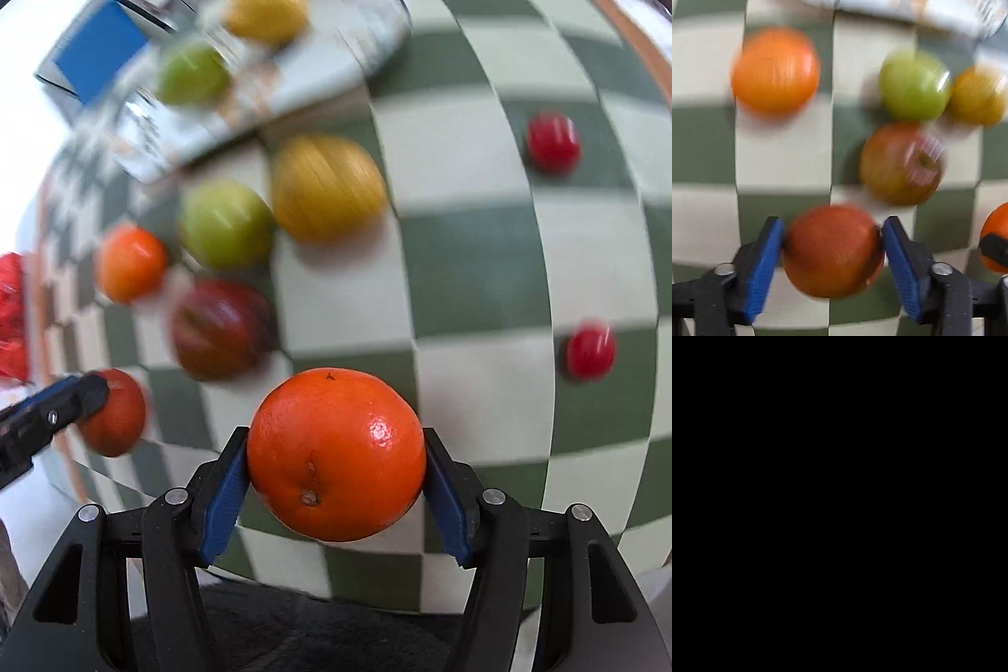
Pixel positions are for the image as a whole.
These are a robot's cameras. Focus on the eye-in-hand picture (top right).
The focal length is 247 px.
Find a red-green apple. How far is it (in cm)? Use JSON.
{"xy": [902, 162], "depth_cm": 17.4}
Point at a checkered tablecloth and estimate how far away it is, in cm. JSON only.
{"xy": [700, 141], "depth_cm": 20.6}
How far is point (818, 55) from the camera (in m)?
0.217
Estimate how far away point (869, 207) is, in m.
0.231
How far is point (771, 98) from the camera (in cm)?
16.9
